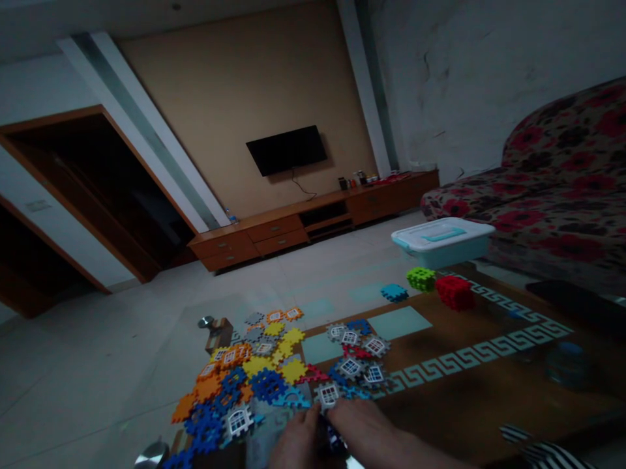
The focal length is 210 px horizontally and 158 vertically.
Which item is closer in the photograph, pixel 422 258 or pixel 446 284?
pixel 446 284

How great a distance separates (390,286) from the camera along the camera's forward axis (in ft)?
2.023

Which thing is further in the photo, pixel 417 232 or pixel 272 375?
pixel 417 232

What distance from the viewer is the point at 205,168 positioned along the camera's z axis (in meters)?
1.904

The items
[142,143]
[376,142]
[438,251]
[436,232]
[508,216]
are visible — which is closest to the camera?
[438,251]

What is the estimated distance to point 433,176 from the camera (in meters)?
2.388

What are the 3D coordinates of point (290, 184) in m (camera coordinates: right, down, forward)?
(-0.260, -0.741, 2.263)

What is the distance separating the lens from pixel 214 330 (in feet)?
2.491

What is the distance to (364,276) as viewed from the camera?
53.10 inches

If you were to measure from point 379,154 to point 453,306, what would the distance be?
227.3 cm

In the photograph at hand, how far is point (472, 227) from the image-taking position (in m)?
0.683

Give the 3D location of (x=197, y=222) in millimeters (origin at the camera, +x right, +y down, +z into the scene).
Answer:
(-1241, -174, 2117)

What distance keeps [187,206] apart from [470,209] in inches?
88.87

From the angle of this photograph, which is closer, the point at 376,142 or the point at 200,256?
the point at 200,256

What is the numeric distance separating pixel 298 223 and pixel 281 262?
0.534 metres

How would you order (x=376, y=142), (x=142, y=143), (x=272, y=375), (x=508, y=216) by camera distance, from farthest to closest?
(x=376, y=142)
(x=142, y=143)
(x=508, y=216)
(x=272, y=375)

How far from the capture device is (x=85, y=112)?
1.373 metres

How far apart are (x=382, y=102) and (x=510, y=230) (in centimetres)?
213.3

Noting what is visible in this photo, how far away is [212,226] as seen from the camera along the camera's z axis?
7.204 feet

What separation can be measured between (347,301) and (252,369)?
0.806 meters

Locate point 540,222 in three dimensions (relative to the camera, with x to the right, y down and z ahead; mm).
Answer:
(897, -64, 891)

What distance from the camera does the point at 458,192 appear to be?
1199 millimetres

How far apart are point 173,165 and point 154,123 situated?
0.426 metres
